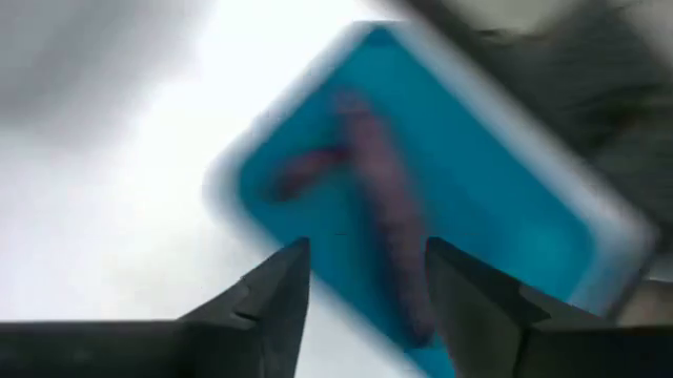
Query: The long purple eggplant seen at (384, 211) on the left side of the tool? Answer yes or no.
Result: no
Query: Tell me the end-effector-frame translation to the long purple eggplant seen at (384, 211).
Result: right 0.8 inches, then down 1.4 inches, then forward 4.3 inches
